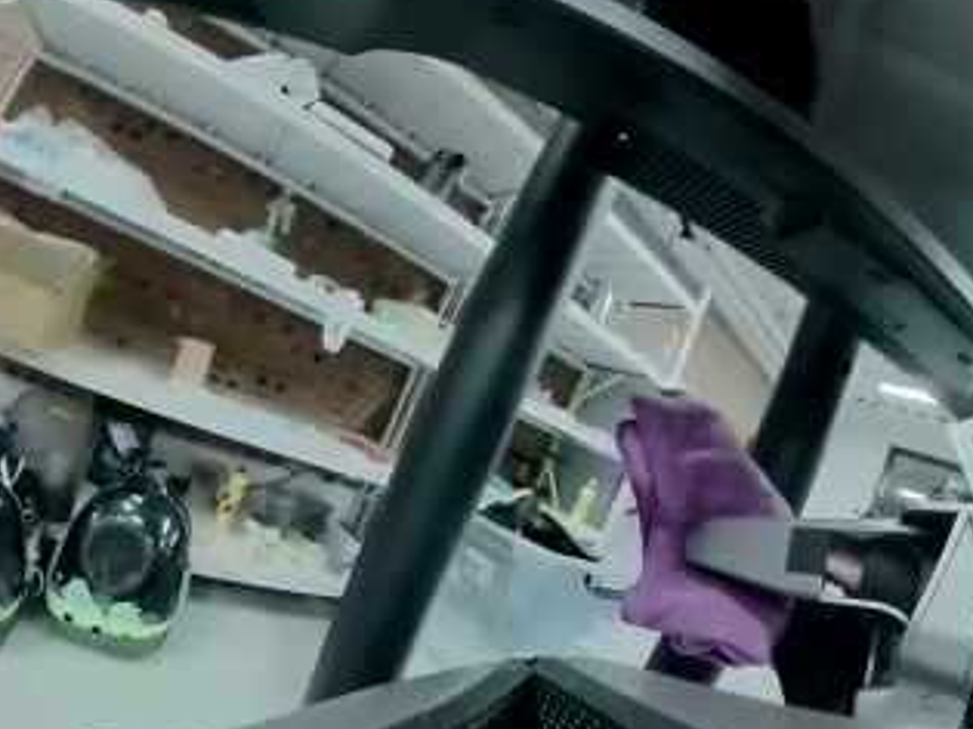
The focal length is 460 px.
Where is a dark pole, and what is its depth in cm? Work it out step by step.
Location: (467, 412)
Edges: (423, 398), (508, 435)
Apparent size = √((508 − 423)² + (435 − 398)²) = 93 px
True size ≈ 4.7 cm
Depth = focal length × true size ÷ apparent size = 460 × 4.7 ÷ 93 = 23.2 cm
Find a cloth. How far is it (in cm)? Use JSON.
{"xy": [687, 467], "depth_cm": 22.6}
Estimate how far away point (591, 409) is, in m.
2.694
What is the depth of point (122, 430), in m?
0.931
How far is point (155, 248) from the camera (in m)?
1.391
